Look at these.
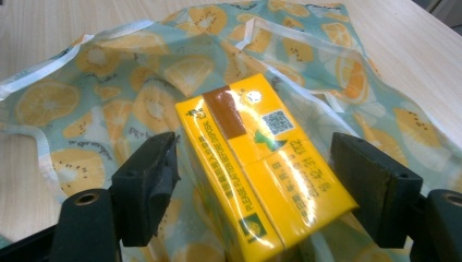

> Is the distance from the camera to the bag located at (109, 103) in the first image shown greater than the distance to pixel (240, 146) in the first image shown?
yes
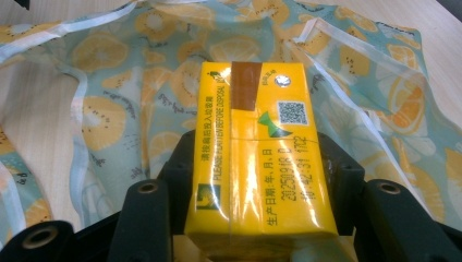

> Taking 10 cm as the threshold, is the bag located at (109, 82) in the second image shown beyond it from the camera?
yes
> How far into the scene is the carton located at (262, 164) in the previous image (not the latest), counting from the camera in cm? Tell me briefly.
That's 8.0 cm.
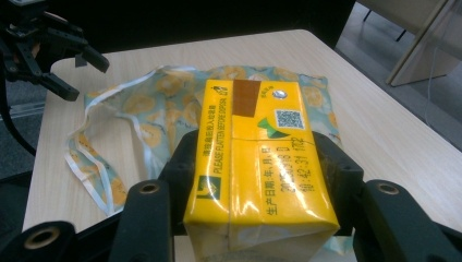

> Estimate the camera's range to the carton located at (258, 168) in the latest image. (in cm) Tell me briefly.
Close to 7.2 cm.
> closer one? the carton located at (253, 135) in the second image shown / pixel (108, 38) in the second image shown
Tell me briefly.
Looks like the carton located at (253, 135) in the second image shown.
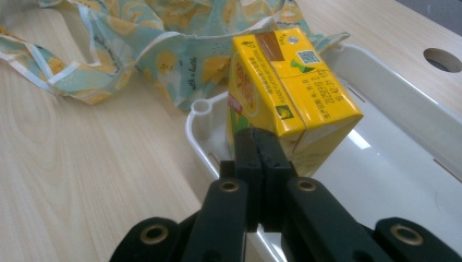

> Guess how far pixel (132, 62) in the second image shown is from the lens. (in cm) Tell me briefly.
That's 21.3 cm.
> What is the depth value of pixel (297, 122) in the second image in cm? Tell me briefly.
Approximately 7.7 cm.
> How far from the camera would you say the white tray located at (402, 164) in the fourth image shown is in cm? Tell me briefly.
Close to 21.9 cm.
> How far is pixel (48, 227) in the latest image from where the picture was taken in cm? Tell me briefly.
The camera is 16.6 cm from pixel (48, 227) in the latest image.
